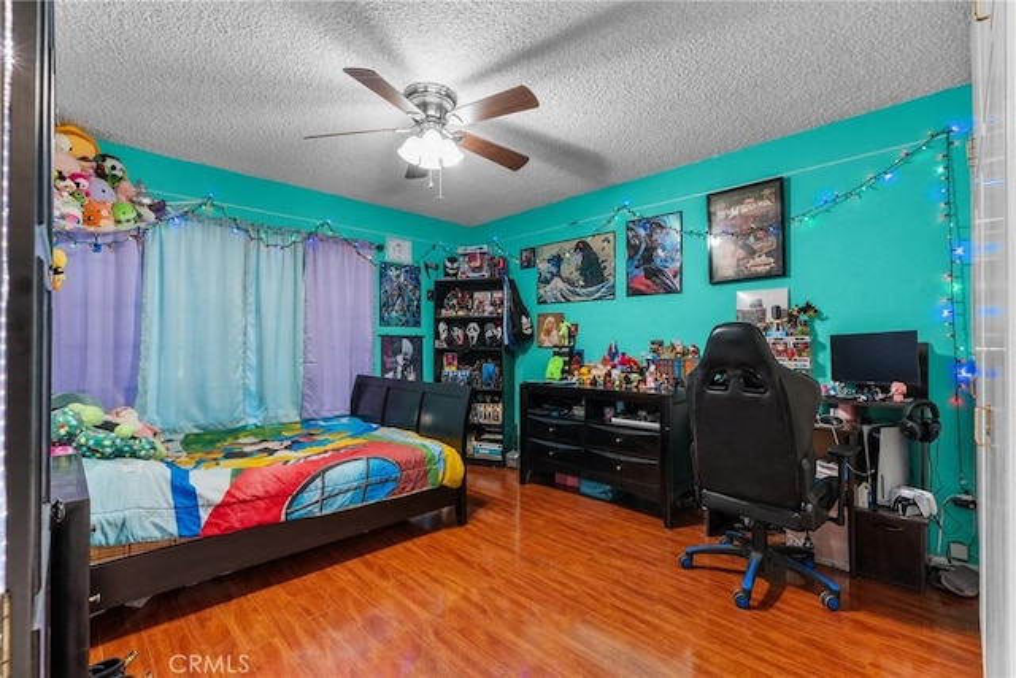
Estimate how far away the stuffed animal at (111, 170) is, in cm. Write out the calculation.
Edge pixels: (95, 156), (127, 179)
Actual size parallel to the image plane ~ 26.2 cm
Size in the image = sqrt((127 - 95)**2 + (179 - 156)**2) = 39 px
Focal length ~ 460 px
Depth = focal length * actual size / size in the image = 460 * 26.2 / 39 = 309.0 cm
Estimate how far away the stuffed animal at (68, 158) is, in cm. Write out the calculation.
Edge pixels: (55, 134), (83, 172)
Actual size parallel to the image plane ~ 28.3 cm
Size in the image = sqrt((83 - 55)**2 + (172 - 134)**2) = 47 px
Depth = focal length * actual size / size in the image = 460 * 28.3 / 47 = 277.0 cm
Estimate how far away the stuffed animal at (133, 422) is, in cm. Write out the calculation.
Edge pixels: (110, 420), (159, 429)
Actual size parallel to the image plane ~ 28.7 cm
Size in the image = sqrt((159 - 110)**2 + (429 - 420)**2) = 50 px
Depth = focal length * actual size / size in the image = 460 * 28.7 / 50 = 264.0 cm
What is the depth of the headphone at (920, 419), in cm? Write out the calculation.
Edge pixels: (920, 399), (920, 443)
Actual size parallel to the image plane ~ 20.7 cm
Size in the image = 443 - 399 = 44 px
Depth = focal length * actual size / size in the image = 460 * 20.7 / 44 = 216.4 cm
